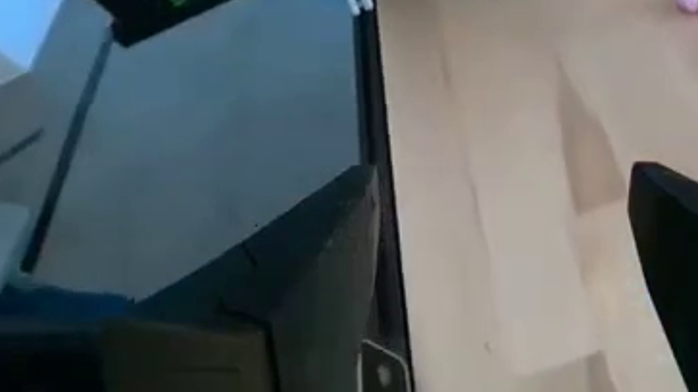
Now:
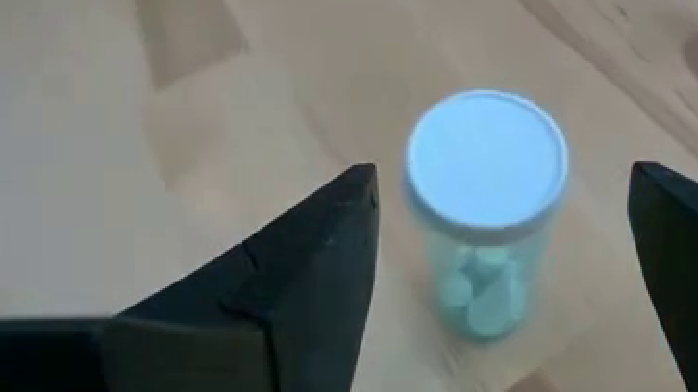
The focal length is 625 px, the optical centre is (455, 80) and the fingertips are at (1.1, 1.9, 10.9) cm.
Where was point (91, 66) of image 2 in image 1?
[540, 190]
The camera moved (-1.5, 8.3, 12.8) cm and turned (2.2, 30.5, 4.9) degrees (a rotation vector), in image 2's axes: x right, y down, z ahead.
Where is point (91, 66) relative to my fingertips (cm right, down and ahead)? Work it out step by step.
Same point in image 1: (540, 190)
Lens distortion: small
With the camera's turn undone = (540, 190) rotated by (-2.2, -30.5, -4.9) degrees = (204, 231)
Parallax in y = 231 - 66 = 165 px
Pixels from centre = 231 - 80 = 151 px
Depth = (focal length × move down - pixels from centre × move ahead) / parallax = (625 × 8.3 - 151 × 12.8) / 165 = (5187.5 - 1932.8) / 165 = 3254.7 / 165 = 19.7 cm
Right of the camera = (x - centre x) × depth / focal length = (91 - 455) × 19.7 / 625 = -11.5 cm
Down from the camera = (y - centre y) × depth / focal length = (66 - 80) × 19.7 / 625 = -0.4 cm
From the fingertips = (right, down, depth) - fingertips = (-11.5, -0.4, 19.7) - (1.1, 1.9, 10.9) = (-12.6, -2.3, 8.8) cm
Between the fingers? no
